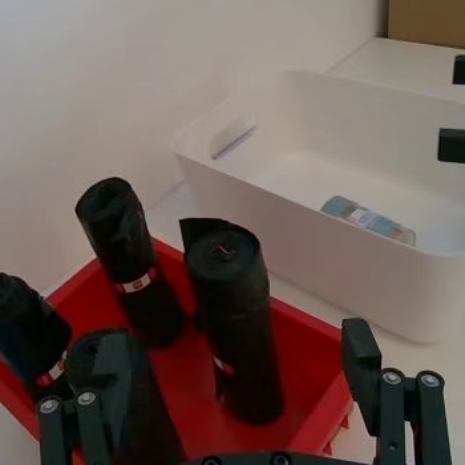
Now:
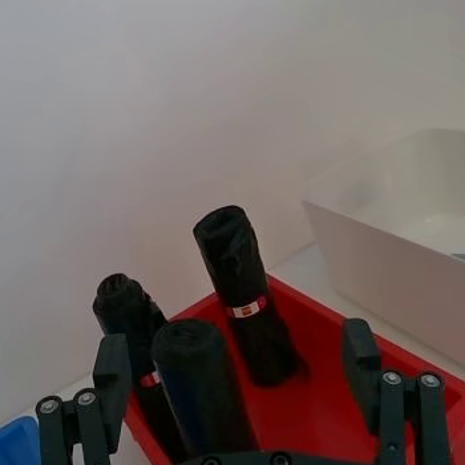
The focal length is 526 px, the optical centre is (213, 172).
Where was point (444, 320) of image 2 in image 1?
[322, 269]
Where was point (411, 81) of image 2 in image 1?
[268, 16]
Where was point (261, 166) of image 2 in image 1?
[126, 114]
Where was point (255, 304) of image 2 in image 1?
[146, 277]
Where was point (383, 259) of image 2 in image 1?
[264, 215]
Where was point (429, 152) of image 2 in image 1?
[291, 93]
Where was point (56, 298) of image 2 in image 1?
out of view
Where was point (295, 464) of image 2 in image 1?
on the gripper
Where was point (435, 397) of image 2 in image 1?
on the gripper
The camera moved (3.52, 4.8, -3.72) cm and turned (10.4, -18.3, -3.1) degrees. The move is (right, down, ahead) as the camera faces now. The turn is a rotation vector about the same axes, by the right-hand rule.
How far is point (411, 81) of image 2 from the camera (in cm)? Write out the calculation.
In image 1: (268, 16)
Lens distortion: small
Corrected for the turn = (268, 16) rotated by (-10.4, 18.3, 3.1) degrees = (451, 115)
Parallax in x = 451 - 411 = 40 px
Pixels from centre = 451 - 213 = 238 px
Depth = (focal length * move right - pixels from centre * move ahead) / parallax = (526 * 3.52 - 238 * (-3.72)) / 40 = (1851.52 - (-885.36)) / 40 = 2736.88 / 40 = 68.4 cm
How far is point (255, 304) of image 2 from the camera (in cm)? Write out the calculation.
In image 1: (146, 277)
Lens distortion: small
Corrected for the turn = (146, 277) rotated by (-10.4, 18.3, 3.1) degrees = (308, 384)
Parallax in y = 384 - 304 = 80 px
Pixels from centre = 384 - 172 = 212 px
Depth = (focal length * move down - pixels from centre * move ahead) / parallax = (526 * 4.8 - 212 * (-3.72)) / 80 = (2524.8 - (-788.64)) / 80 = 3313.44 / 80 = 41.4 cm
